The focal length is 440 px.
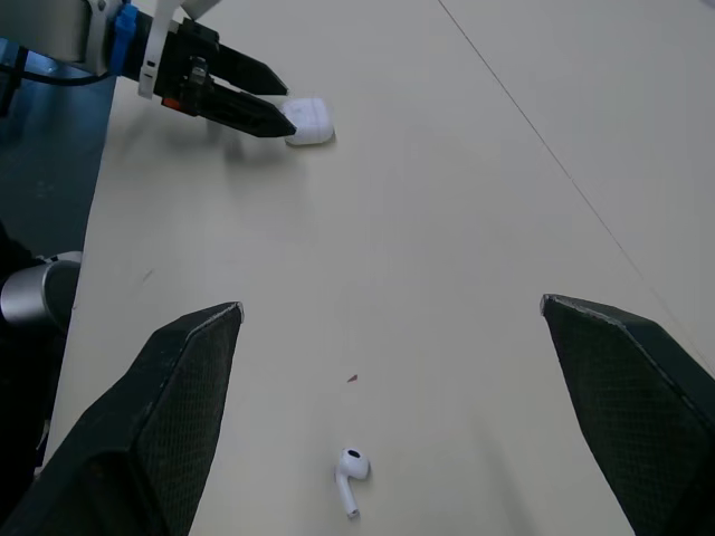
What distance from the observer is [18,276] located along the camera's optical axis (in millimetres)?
375

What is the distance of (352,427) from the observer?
0.234 meters

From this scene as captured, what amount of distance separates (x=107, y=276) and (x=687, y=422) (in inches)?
12.16

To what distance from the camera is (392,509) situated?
0.694ft

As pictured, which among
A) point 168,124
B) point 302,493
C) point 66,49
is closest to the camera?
point 302,493

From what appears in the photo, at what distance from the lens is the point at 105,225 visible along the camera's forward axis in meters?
0.309

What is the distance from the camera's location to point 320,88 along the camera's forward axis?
42.0 centimetres

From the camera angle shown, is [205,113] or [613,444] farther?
[205,113]

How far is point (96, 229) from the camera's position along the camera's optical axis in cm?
30.7

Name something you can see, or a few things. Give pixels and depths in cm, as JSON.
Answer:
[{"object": "case", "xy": [310, 118], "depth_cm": 36.6}]

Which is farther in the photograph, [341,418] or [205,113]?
[205,113]

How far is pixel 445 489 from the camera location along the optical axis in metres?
0.218

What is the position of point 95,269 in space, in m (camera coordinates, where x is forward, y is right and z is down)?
(0.287, -0.175, 0.000)

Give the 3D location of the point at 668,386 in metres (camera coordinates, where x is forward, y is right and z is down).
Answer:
(0.063, 0.046, 0.017)

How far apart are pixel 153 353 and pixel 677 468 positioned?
0.267ft

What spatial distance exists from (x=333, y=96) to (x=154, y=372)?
1.283 ft

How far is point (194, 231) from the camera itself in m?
0.310

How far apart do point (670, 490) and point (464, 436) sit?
18.0 cm
